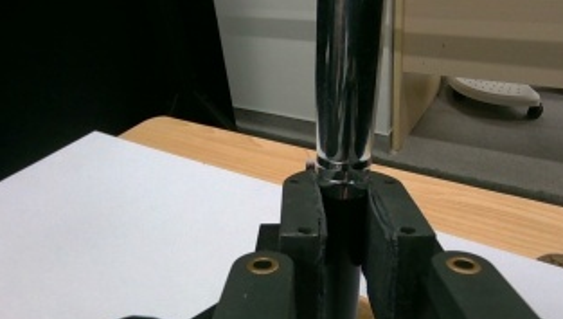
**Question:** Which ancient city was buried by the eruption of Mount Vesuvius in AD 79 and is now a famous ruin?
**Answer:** Pompeii

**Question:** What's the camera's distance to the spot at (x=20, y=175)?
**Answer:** ~463 millimetres

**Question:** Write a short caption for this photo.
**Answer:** A shiny metal cylinder stands upright between dark gripper jaws.

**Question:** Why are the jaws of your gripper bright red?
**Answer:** The jaws of my gripper are black, not bright red.

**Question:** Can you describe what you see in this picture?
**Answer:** Black gripper jaws are on either side of an upright object with a shiny silver, cylindrical part, above a wood-coloured tabletop partly covered by a flat white sheet.

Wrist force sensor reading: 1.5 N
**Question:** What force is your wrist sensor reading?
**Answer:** My wrist sensor is reading 1.5 N.

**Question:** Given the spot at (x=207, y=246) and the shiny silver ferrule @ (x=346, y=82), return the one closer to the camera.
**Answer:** the shiny silver ferrule @ (x=346, y=82)

